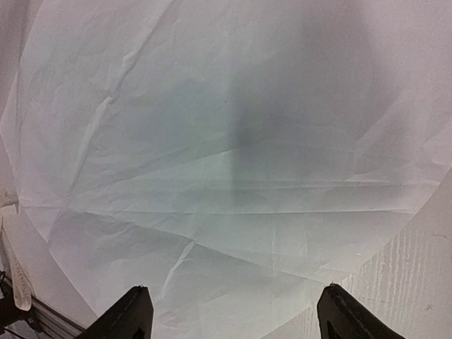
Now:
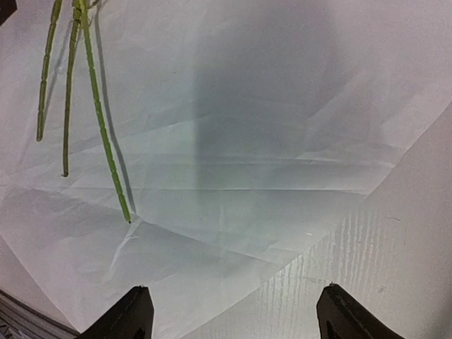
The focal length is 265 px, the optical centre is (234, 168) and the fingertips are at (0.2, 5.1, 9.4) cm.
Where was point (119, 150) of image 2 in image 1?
[172, 177]
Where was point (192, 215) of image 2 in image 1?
[245, 238]
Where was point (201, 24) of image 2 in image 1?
[248, 54]
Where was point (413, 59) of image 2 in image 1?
out of view
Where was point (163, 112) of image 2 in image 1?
[216, 140]
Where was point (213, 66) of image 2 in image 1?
[263, 94]
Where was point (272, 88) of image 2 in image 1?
[320, 113]
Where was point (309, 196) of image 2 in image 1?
[359, 217]
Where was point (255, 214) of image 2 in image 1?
[306, 236]
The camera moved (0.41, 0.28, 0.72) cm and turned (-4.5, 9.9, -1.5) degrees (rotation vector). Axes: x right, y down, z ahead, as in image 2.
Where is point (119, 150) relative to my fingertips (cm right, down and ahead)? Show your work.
Match in image 1: (172, 177)
Lens distortion: small
Without the rotation = (172, 177) rotated by (4.5, -9.9, 1.5) degrees = (121, 154)
Parallax in y = 154 − 150 = 4 px, too small to triangulate
Estimated depth ≈ 19.7 cm
Right of the camera ≈ -9.2 cm
Down from the camera ≈ -1.4 cm
Offset = (right, down, depth) − fingertips = (-9.2, -1.4, 19.7) − (0.2, 5.1, 9.4) = (-9.4, -6.5, 10.3) cm
Between the fingers? no
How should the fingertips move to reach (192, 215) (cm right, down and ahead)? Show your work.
Match in image 1: (245, 238)
Lens distortion: small
Without the rotation = (245, 238) rotated by (4.5, -9.9, 1.5) degrees = (198, 216)
Parallax in x = 198 − 192 = 6 px, too small to triangulate
Estimated depth ≈ 19.4 cm
Right of the camera = (x − centre x) × depth ÷ focal length = (192 − 234) × 19.4 ÷ 265 = -3.1 cm
Down from the camera = (y − centre y) × depth ÷ focal length = (215 − 168) × 19.4 ÷ 265 = 3.4 cm
Offset = (right, down, depth) − fingertips = (-3.1, 3.4, 19.4) − (0.2, 5.1, 9.4) = (-3.3, -1.7, 10.0) cm
Between the fingers? no
